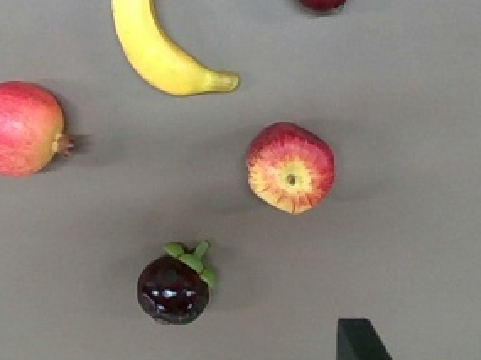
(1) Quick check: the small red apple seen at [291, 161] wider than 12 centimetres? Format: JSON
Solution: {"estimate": false}
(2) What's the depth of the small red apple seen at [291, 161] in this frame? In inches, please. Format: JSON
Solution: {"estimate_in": 20}
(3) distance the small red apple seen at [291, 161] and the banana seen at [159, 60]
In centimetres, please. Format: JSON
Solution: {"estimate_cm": 13}
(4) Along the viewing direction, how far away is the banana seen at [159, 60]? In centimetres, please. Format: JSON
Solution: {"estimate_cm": 53}
